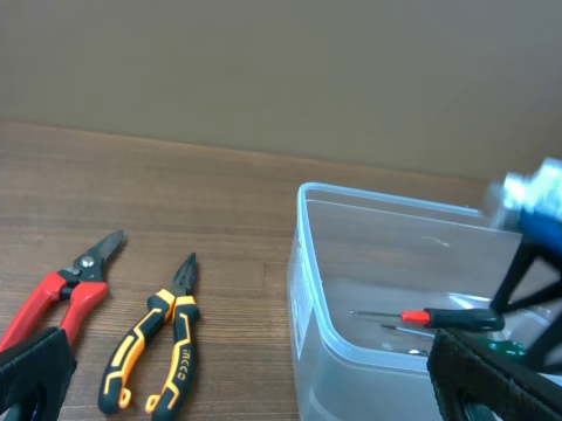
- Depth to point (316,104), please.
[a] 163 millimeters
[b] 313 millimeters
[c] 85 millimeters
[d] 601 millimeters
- d
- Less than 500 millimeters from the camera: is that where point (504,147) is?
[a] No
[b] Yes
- a
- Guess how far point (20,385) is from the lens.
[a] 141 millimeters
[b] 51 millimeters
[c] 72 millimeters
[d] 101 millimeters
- c
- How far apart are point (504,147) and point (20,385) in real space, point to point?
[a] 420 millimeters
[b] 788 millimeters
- b
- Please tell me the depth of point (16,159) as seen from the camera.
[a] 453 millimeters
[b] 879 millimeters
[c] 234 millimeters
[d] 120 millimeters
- a
